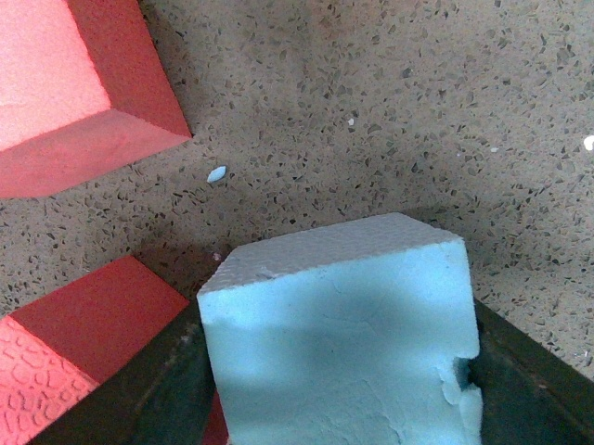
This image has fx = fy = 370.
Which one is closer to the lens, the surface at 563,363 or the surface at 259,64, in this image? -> the surface at 563,363
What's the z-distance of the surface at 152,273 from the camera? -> about 13.3 cm
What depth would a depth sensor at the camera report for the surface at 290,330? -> about 7.8 cm
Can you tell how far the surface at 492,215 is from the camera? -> about 13.3 cm
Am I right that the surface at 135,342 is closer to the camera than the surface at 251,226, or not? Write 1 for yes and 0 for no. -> 1
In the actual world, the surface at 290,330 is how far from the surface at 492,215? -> about 9.4 cm
